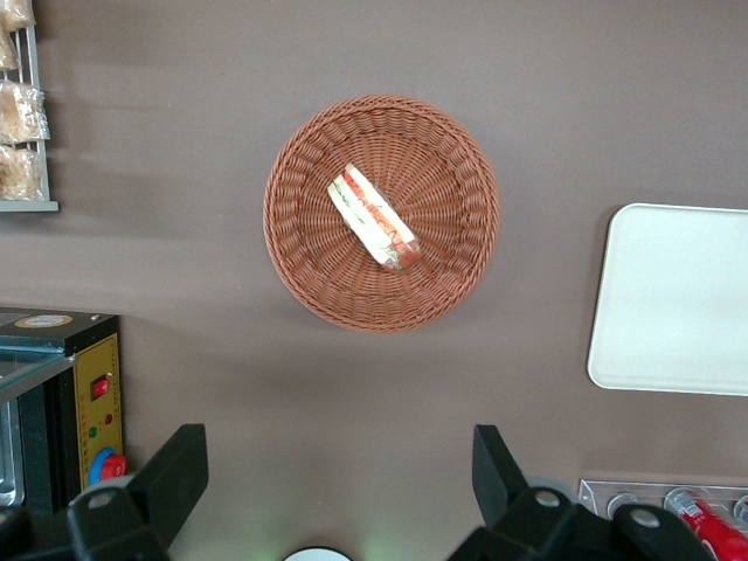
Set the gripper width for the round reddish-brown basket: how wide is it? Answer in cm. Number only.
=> 29.2
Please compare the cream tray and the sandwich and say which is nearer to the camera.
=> sandwich
